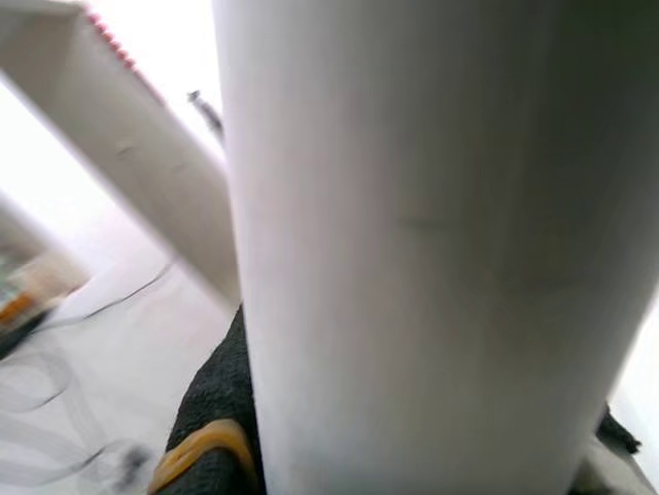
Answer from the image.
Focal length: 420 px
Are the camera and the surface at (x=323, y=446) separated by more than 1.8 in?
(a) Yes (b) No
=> (a) Yes
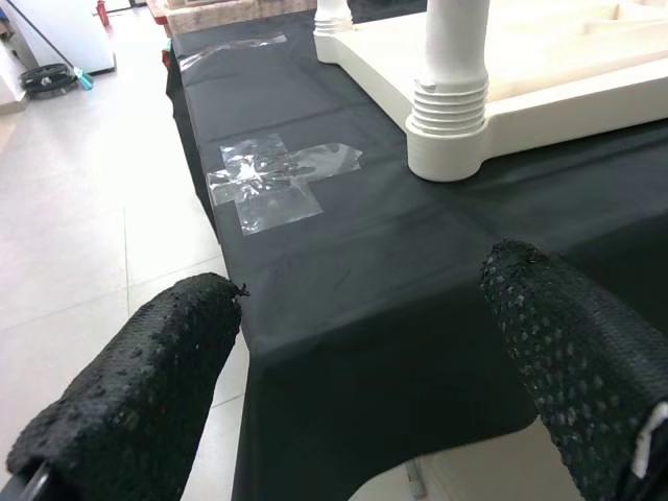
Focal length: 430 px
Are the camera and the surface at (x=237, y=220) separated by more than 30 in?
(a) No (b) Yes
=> (a) No
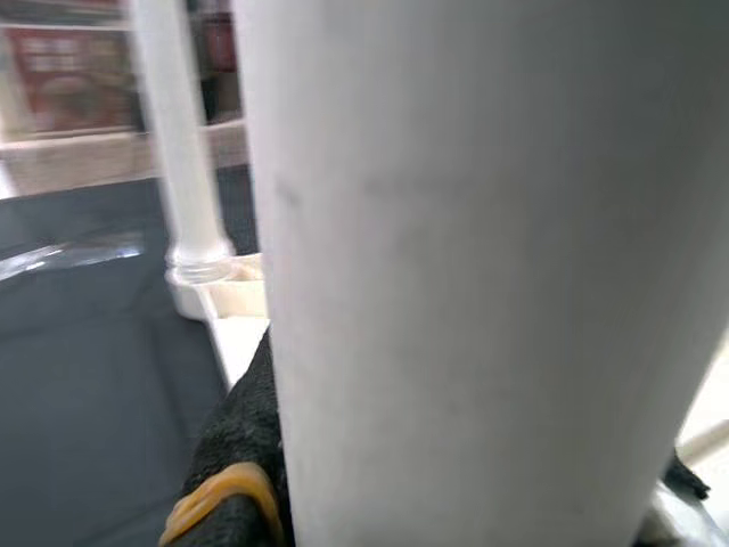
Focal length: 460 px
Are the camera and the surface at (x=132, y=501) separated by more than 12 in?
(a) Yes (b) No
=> (b) No
